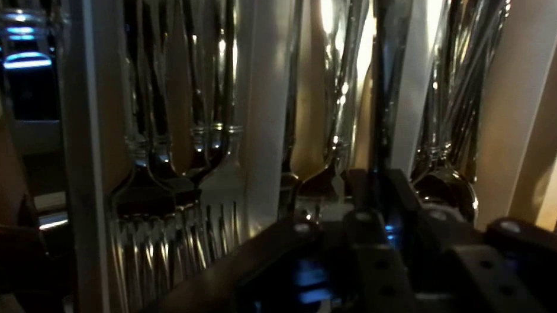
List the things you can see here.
Forks, spoons, compartment dividers, a dark gripper
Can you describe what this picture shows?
A robot's dark gripper is held over a dimly lit set of compartments holding forks, spoons and other shiny cutlery.
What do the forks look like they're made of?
Shiny metal
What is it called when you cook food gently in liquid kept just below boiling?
Simmering
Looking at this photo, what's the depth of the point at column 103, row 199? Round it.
Judging by eye, the point at column 103, row 199 is 7 inches from the camera.
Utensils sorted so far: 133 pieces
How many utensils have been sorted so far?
So far, 133 pieces have been sorted.
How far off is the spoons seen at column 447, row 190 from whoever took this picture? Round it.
Measured from the camera, the spoons seen at column 447, row 190 are 9 inches away.
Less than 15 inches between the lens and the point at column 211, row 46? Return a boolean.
true
